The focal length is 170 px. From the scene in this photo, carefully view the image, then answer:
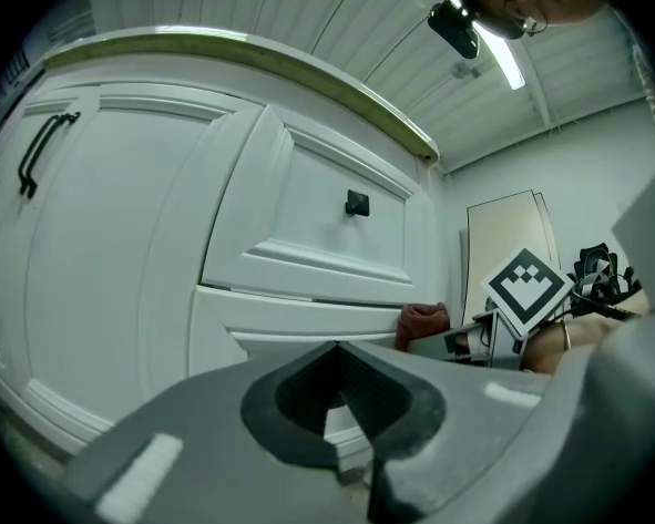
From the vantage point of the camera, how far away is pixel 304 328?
0.509 feet

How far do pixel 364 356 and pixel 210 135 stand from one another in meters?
0.244

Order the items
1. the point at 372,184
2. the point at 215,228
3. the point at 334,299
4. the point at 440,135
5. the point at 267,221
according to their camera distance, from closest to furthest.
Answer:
the point at 215,228 → the point at 267,221 → the point at 334,299 → the point at 372,184 → the point at 440,135

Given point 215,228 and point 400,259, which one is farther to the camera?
point 400,259

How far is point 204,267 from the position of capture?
0.408 ft

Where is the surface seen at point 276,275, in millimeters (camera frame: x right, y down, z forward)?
(-47, 12, 151)

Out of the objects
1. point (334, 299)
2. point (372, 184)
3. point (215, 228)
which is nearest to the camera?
point (215, 228)

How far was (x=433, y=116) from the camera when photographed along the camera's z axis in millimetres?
1572

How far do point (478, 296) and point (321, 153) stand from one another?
81.47 inches

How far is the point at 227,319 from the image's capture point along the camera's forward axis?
126mm

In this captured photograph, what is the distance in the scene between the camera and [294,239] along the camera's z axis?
16.8 centimetres

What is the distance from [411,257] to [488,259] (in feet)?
6.546

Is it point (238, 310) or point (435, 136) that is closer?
point (238, 310)

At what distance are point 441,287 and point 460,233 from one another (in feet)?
2.905

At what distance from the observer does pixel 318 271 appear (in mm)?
171

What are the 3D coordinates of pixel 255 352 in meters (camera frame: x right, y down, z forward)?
(-0.066, 0.083, 0.136)

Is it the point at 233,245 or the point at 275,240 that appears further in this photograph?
the point at 275,240

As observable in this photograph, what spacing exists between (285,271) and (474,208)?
2569 millimetres

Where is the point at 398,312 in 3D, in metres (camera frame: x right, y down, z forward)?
(0.099, 0.072, 0.217)

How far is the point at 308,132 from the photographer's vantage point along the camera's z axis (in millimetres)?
179

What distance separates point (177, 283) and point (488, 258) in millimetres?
2289

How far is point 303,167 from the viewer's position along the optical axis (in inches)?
7.05

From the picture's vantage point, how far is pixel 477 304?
137.5 centimetres
